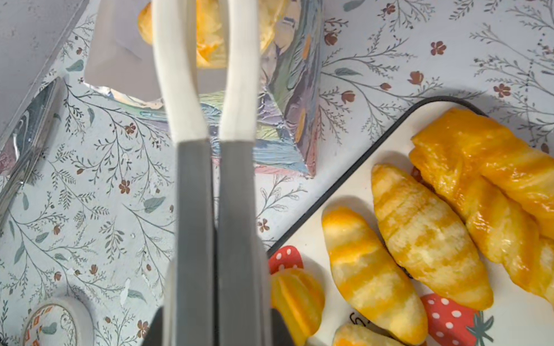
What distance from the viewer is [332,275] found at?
1.327 ft

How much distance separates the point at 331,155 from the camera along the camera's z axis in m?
0.447

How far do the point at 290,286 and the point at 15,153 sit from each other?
436 mm

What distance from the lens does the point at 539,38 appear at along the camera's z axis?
426 millimetres

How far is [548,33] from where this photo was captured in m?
0.425

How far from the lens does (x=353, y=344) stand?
1.226ft

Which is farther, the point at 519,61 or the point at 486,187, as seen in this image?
the point at 519,61

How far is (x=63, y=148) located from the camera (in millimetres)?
517

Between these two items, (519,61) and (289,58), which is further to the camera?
(519,61)

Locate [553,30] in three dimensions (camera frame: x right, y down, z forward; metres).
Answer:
(0.283, -0.142, 0.426)

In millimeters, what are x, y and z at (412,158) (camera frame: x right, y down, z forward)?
(131, -17, 405)

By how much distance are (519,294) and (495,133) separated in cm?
13.8

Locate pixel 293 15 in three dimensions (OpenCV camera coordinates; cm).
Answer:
(0.8, -8.0, 19.7)

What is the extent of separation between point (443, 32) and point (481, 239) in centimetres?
21.3

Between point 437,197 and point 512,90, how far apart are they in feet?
0.459

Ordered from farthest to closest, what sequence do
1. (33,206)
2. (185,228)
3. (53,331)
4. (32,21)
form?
(32,21)
(33,206)
(53,331)
(185,228)

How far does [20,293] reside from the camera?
494mm

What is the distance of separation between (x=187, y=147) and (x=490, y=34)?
45.9 cm

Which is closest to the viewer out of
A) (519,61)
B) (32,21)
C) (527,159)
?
(527,159)

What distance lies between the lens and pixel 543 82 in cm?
42.0

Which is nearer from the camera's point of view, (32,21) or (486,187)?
(486,187)

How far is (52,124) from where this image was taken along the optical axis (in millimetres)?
528

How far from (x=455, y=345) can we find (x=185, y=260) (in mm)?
395
